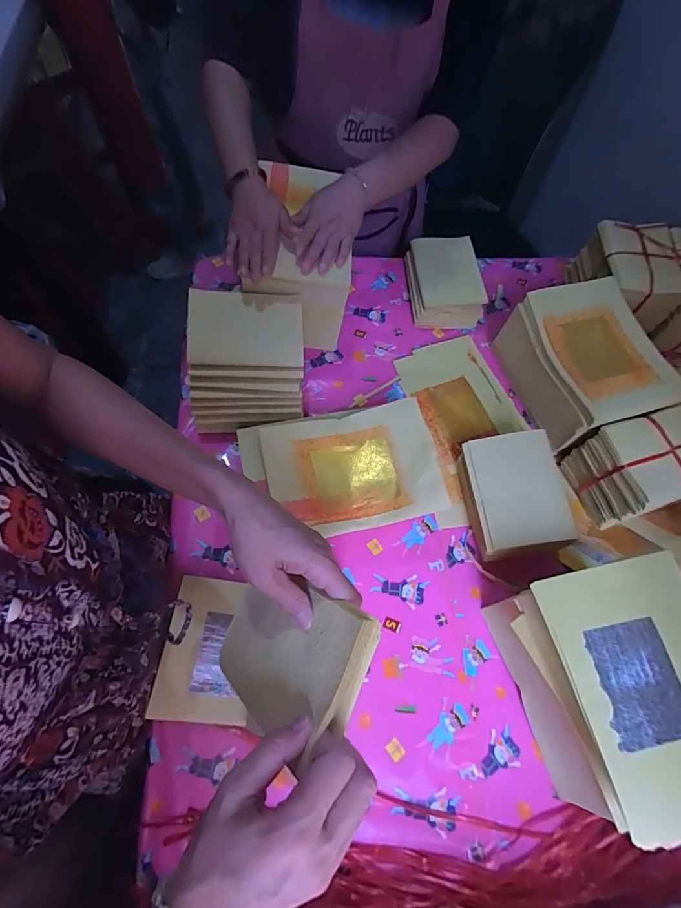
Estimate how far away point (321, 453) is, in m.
0.561
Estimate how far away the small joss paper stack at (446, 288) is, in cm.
80.5
